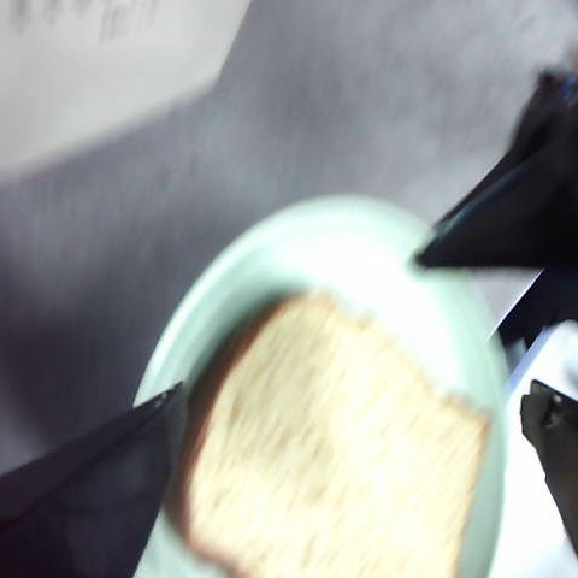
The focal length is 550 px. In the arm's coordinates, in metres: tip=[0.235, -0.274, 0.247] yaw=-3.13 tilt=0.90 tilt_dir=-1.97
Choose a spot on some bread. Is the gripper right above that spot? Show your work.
Bread: at (335, 470)
Spot straight below the gripper: (294, 448)
Error right in the image ~ 0.013 m
Error up in the image ~ -0.005 m
Image right, in the arm's axes = (cos(yaw), sin(yaw)) = (cos(-3.13), sin(-3.13)) = (-1.000, -0.012)
Image up, in the arm's axes = (-sin(yaw), cos(yaw)) = (0.012, -1.000)
Move = error right * image right + error up * image up = 0.013 * (-1.000, -0.012) + (-0.005) * (0.012, -1.000) = (-0.013, 0.005) m
Goal = tip + move = (0.235, -0.274) + (-0.013, 0.005) = (0.222, -0.269) m
Distance to move = sqrt((-0.013)**2 + 0.005**2) = 0.014 m
Lined up (within 0.02 m)? 0.014 < 0.02, so yes
